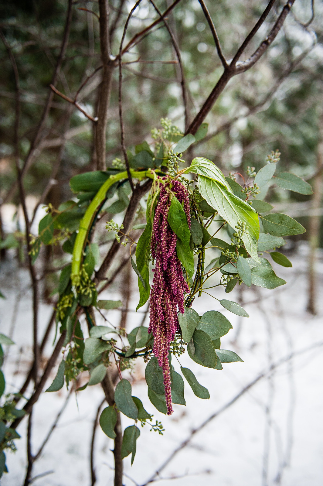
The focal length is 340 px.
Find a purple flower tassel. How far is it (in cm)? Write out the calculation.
Location: (165, 281)
Opposite edges: (167, 413), (169, 182)
Span in the image = √((169 − 167)² + (413 − 182)²) = 231 px
Real span ≈ 25.5 cm
Distance from the camera = focal length × real span ÷ span in the image = 340 × 25.5 ÷ 231 = 37.5 cm
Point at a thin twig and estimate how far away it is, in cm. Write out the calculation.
Location: (73, 103)
Opposite edges: (49, 85), (96, 121)
Span in the image = √((96 − 49)² + (121 − 85)²) = 59 px
Real span ≈ 9.5 cm
Distance from the camera = focal length × real span ÷ span in the image = 340 × 9.5 ÷ 59 = 54.7 cm
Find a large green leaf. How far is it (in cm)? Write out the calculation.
Location: (143, 263)
Opposite edges: (137, 309), (149, 218)
Span in the image = √((149 − 137)² + (309 − 218)²) = 92 px
Real span ≈ 10.7 cm
Distance from the camera = focal length × real span ÷ span in the image = 340 × 10.7 ÷ 92 = 39.5 cm
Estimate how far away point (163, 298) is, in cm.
37.1
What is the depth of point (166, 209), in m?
0.375
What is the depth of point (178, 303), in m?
0.367
